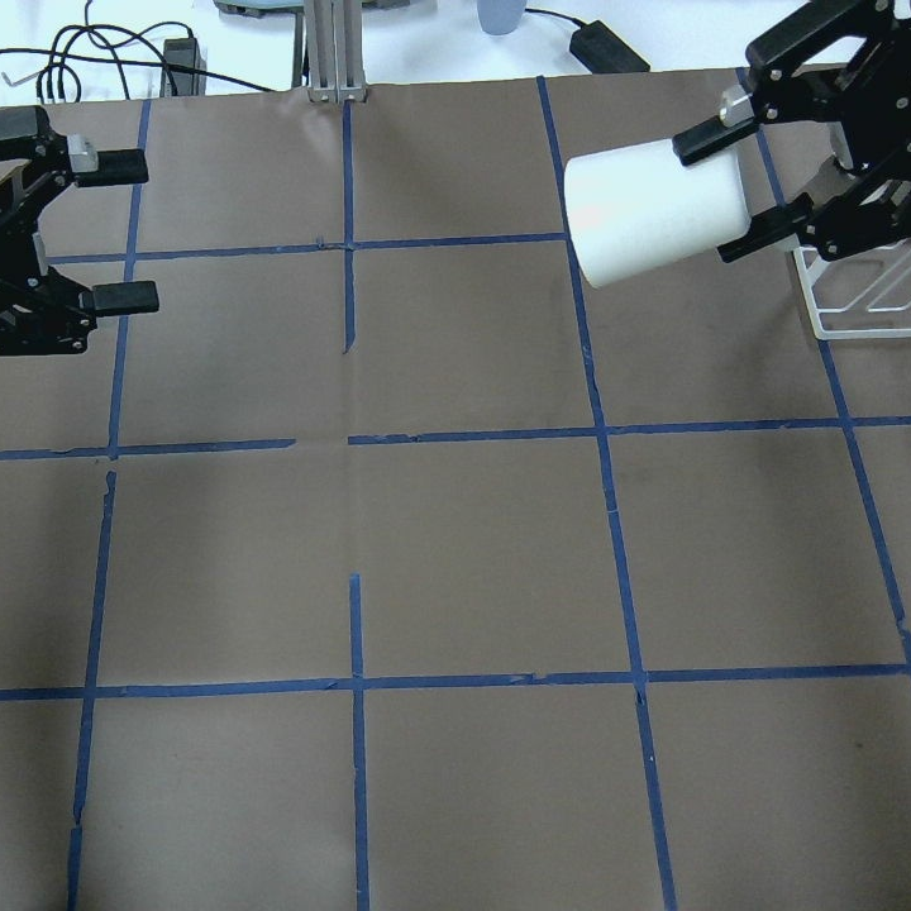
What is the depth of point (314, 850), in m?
0.725
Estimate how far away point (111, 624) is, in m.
0.824
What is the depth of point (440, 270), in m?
0.960
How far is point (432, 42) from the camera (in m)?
1.211
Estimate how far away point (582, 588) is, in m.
0.809
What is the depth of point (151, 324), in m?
0.953
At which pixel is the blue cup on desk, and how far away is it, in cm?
(496, 17), 117.9 cm
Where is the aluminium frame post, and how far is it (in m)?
(335, 28), 0.971 m
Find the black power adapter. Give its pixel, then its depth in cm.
(594, 43), 116.3 cm
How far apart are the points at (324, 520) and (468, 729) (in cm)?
23.2
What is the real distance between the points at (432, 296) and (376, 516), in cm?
25.8
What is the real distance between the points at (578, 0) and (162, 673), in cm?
105.6
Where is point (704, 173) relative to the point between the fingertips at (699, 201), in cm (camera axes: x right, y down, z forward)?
-0.8, -0.7, -2.5
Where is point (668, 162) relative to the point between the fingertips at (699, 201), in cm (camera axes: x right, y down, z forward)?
-2.2, -1.6, -1.6
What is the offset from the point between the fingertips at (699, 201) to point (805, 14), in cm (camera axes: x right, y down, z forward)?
2.4, -7.0, -6.1
